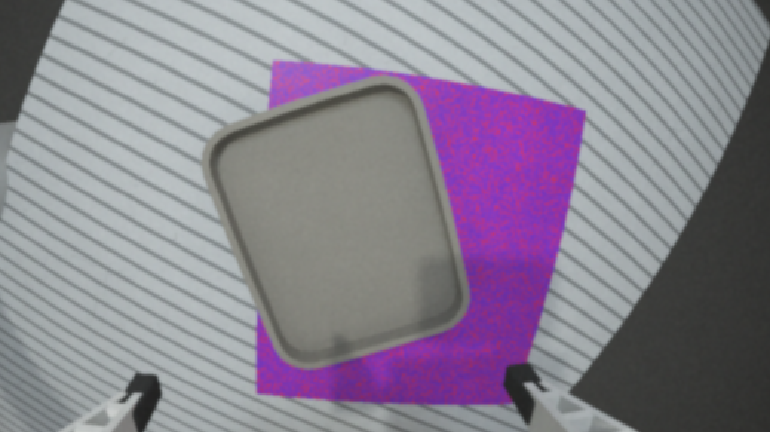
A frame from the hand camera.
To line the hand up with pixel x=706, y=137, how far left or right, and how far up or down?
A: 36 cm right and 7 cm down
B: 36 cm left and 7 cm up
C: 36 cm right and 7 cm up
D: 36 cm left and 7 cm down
C: 36 cm right and 7 cm up
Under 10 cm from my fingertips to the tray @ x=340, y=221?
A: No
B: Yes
A: No
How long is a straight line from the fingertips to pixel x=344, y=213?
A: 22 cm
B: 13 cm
A: 22 cm
